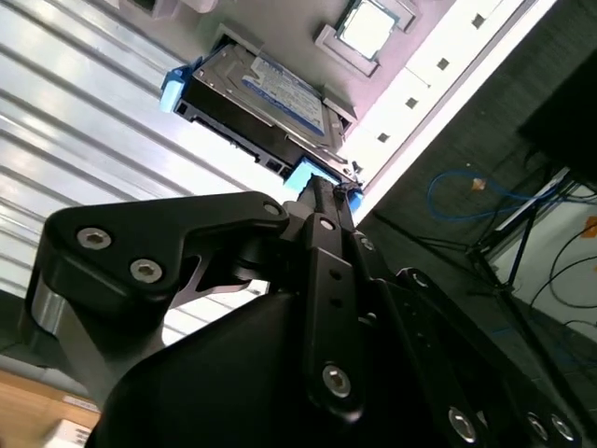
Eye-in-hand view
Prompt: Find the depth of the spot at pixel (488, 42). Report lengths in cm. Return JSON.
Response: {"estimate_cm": 30.6}

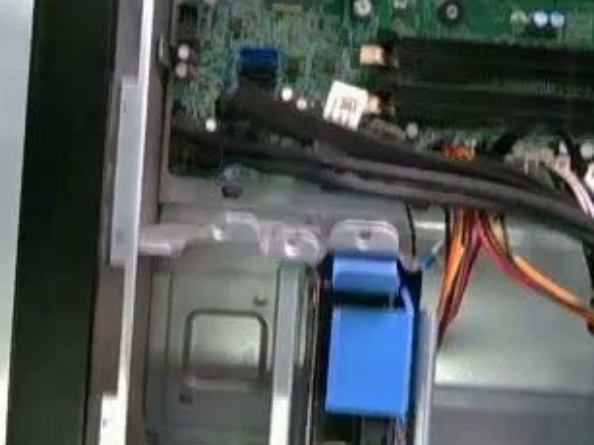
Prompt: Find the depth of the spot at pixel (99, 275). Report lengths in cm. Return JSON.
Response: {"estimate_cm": 18.1}

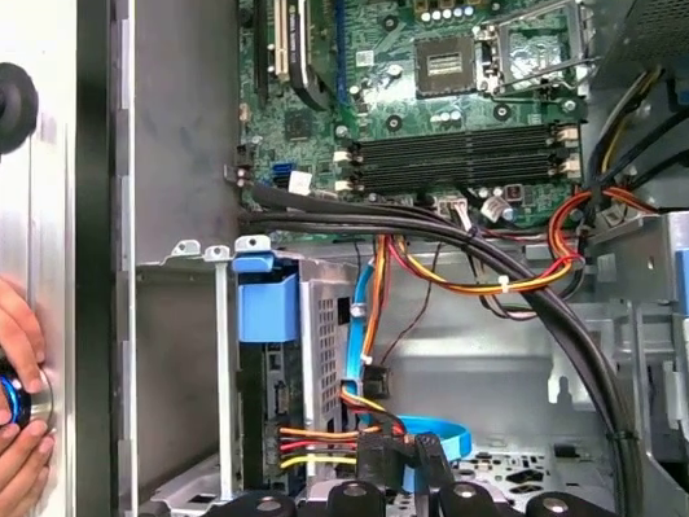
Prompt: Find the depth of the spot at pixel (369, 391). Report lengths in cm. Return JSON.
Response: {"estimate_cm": 32.8}

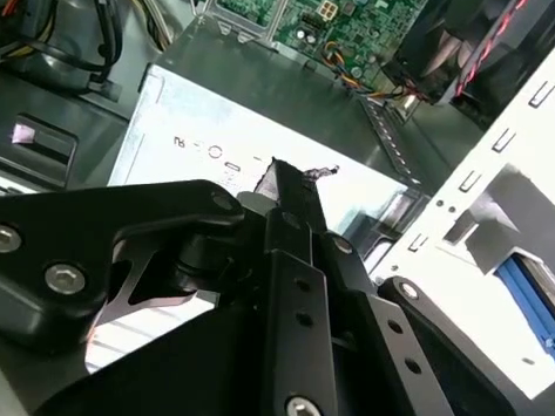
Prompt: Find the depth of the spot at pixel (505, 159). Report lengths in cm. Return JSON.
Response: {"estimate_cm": 20.3}

